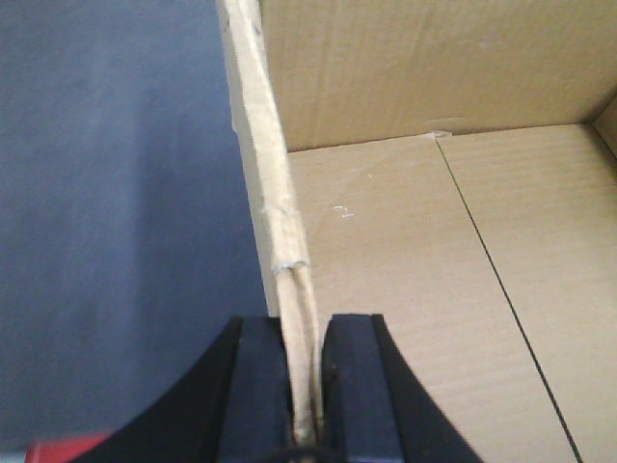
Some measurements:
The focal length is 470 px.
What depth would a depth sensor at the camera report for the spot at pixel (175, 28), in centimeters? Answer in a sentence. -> Its depth is about 64.6 cm.
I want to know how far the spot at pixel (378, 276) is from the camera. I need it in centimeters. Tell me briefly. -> 31.8 cm or so.
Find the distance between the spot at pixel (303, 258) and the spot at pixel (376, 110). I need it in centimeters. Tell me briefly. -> Close to 25.3 cm.
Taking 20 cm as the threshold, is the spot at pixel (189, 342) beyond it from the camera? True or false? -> true
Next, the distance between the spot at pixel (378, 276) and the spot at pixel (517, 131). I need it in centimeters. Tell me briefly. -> Roughly 18.0 cm in a straight line.
